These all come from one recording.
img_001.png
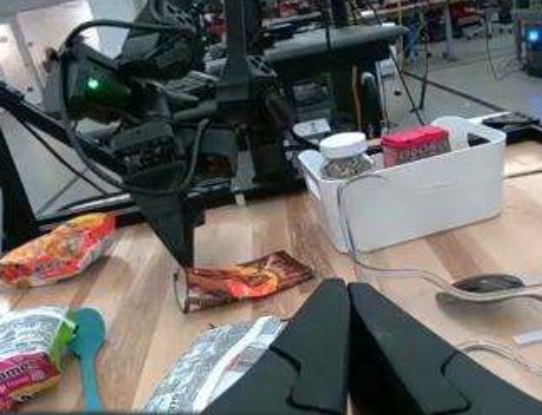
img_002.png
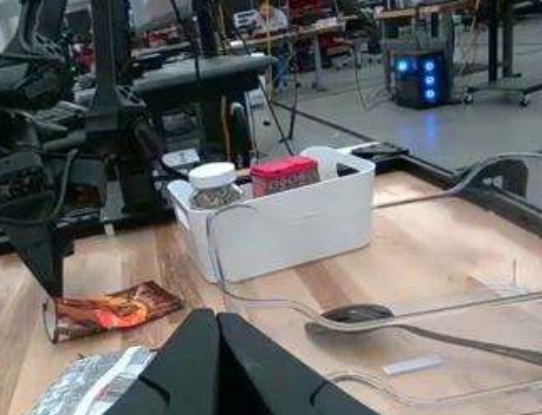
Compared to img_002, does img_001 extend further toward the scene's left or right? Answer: left
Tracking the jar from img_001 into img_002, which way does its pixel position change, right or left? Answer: left
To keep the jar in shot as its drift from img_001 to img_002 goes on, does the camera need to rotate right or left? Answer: left
